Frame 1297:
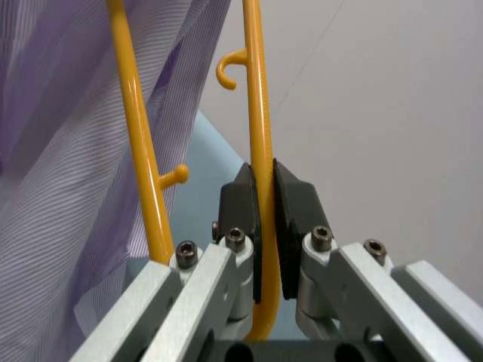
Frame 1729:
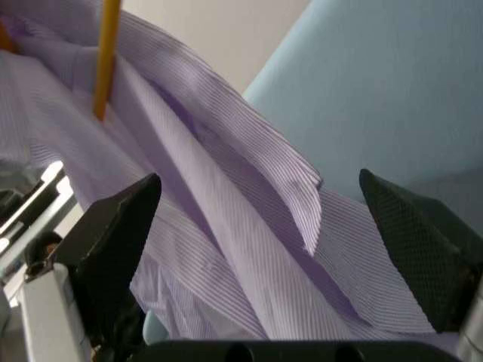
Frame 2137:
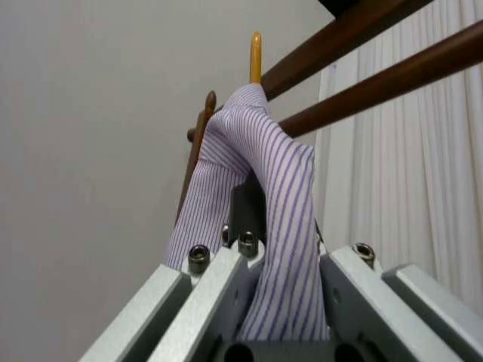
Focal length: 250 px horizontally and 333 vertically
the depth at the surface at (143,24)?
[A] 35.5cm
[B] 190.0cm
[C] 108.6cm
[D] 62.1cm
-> [D] 62.1cm
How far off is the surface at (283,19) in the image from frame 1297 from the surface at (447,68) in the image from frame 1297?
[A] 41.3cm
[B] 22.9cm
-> [A] 41.3cm
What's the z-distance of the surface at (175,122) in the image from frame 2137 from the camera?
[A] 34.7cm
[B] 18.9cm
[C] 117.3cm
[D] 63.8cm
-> [D] 63.8cm
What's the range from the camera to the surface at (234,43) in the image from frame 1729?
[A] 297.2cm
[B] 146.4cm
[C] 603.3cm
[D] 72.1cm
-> [D] 72.1cm
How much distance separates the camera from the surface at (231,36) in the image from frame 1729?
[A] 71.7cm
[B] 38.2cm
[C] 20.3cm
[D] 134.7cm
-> [A] 71.7cm
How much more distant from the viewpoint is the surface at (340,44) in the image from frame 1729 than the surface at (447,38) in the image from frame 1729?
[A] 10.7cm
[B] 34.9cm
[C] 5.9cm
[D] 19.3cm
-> [A] 10.7cm
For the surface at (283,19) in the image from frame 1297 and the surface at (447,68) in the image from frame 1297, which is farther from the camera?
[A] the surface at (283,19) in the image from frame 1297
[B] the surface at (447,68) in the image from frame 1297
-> [A] the surface at (283,19) in the image from frame 1297
